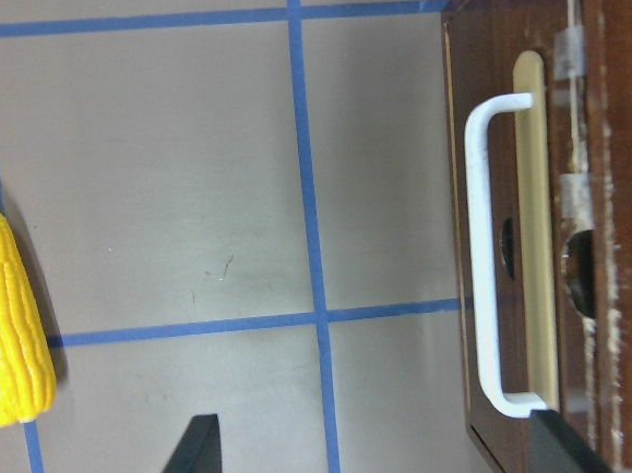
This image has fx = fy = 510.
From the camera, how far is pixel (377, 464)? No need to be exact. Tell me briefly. Maybe 437 millimeters.
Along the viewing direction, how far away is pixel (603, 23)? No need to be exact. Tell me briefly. Around 195 millimeters.
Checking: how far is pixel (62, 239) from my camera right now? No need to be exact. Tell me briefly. Close to 411 millimeters.
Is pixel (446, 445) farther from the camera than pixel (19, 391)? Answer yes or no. yes
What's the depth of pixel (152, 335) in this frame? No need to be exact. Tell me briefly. It's roughly 420 millimeters from the lens.
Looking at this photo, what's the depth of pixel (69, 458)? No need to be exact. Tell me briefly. It's about 426 millimeters away.
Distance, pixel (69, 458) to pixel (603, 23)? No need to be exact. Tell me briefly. Best guess: 477 millimeters.
